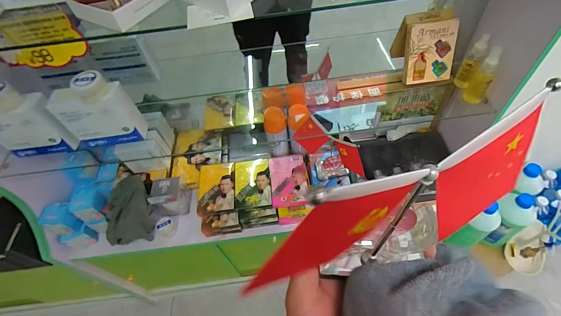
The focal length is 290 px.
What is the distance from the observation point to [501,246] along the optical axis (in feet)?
3.402

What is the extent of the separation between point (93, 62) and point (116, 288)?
2.773 ft

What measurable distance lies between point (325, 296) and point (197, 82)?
2311 millimetres

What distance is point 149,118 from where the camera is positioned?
88.2 centimetres

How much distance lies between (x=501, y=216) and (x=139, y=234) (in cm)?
109.0

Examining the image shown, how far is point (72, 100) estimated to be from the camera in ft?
2.014

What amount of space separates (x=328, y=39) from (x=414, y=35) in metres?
1.620

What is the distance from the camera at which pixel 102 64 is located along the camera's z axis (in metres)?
0.813

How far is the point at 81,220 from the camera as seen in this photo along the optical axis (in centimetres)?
85.6

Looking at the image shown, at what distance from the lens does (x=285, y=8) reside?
513mm

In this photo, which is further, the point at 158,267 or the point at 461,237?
the point at 158,267

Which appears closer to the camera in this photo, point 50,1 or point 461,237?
point 50,1

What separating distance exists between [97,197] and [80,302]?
2.697ft

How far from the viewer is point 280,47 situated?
61.08 inches

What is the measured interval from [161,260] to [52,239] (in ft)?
1.260

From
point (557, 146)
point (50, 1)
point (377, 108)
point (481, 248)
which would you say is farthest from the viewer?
point (557, 146)

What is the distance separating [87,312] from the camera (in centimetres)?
131.8

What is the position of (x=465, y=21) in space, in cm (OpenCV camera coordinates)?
(45.4, -33.5, 69.7)

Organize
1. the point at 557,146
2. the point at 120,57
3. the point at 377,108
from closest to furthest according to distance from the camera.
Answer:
1. the point at 120,57
2. the point at 377,108
3. the point at 557,146

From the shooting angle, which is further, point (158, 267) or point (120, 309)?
point (120, 309)

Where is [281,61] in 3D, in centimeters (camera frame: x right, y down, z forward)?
(1.0, -56.5, 170.4)

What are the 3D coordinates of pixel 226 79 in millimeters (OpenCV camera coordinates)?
(-446, -660, 2477)

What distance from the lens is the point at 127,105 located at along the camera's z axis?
66.5 centimetres
